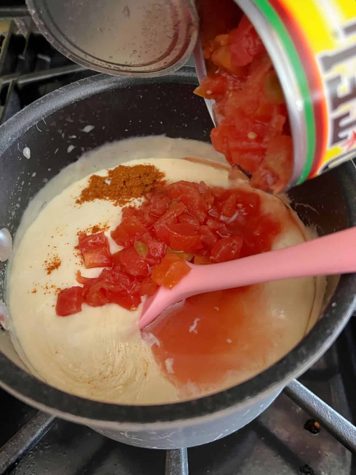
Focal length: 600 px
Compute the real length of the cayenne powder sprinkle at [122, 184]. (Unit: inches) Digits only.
2.0

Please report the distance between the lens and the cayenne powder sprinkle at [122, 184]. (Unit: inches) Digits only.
13.4

